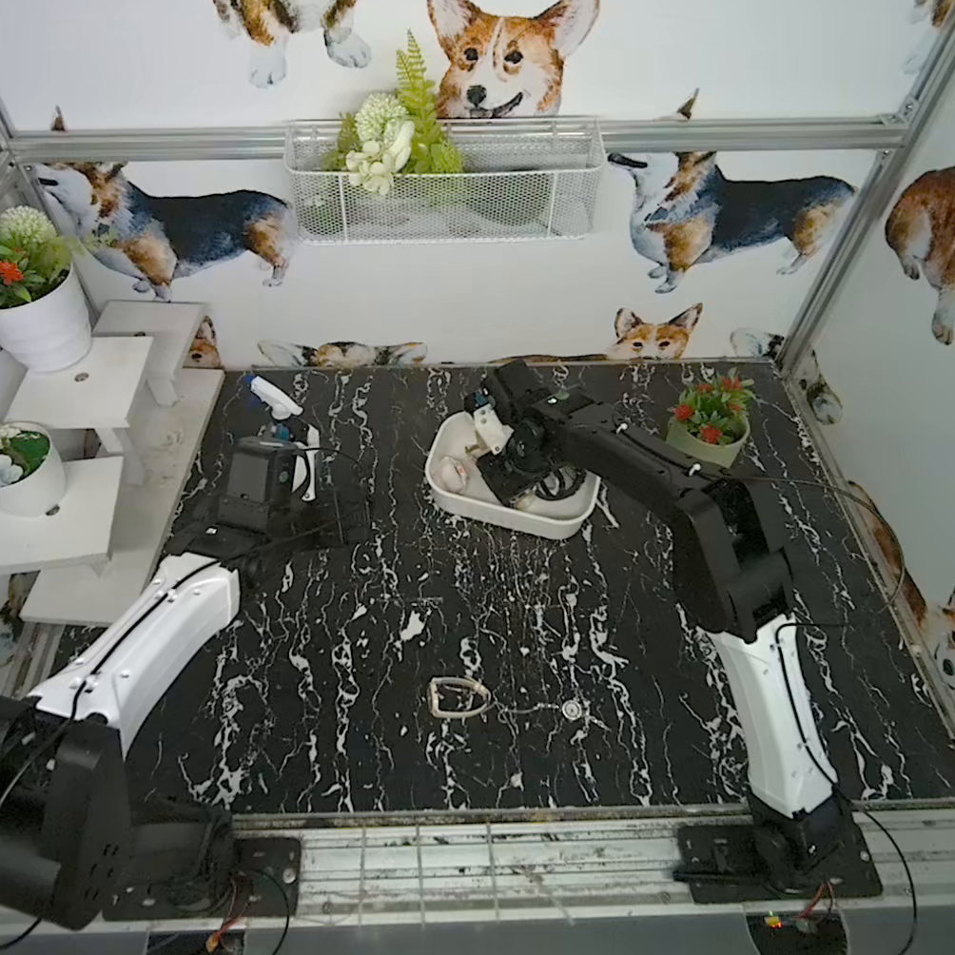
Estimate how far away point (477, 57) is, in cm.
88.9
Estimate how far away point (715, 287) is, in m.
1.169
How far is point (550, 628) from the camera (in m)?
0.934
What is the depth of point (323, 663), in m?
0.908
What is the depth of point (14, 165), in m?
0.937
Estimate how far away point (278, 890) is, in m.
0.743
